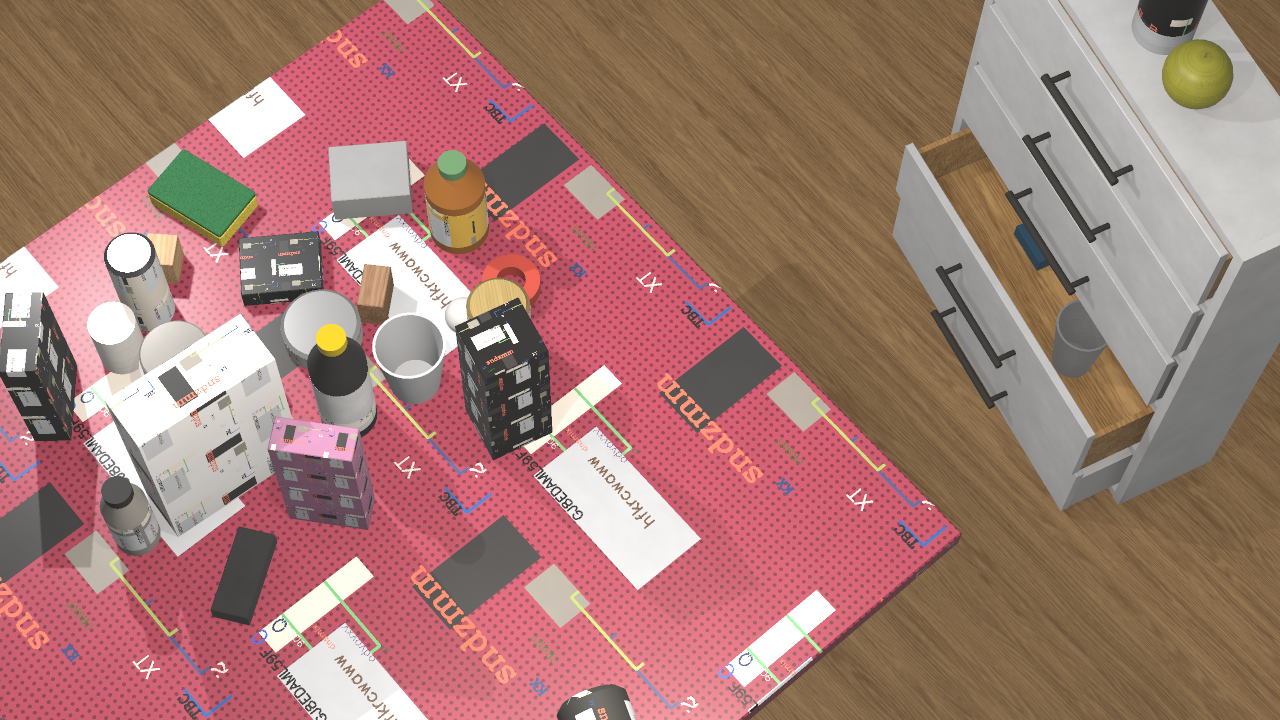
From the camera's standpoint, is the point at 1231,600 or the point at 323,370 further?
the point at 1231,600

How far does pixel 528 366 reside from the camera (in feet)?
7.767

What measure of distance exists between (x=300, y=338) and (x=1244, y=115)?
1.162 m

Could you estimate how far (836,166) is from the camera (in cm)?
370.0

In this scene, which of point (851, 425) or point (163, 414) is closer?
point (163, 414)

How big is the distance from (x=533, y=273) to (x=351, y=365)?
27.8cm

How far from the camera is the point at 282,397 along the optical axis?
7.839 ft

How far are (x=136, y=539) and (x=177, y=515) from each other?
0.155ft

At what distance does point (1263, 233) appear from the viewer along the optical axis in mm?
2802

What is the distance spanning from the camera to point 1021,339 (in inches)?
128.72

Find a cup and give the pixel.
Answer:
(410, 356)

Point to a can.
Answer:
[139, 279]

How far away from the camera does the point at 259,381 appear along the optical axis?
2329 millimetres

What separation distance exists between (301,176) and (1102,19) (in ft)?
3.272

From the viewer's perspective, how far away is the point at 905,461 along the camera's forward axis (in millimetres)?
3490

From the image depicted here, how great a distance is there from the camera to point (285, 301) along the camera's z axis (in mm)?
2600

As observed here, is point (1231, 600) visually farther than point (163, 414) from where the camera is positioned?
Yes

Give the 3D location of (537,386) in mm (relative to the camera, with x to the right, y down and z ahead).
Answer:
(-103, 27, 2419)

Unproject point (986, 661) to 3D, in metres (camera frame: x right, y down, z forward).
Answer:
(0.485, 0.422, 3.361)
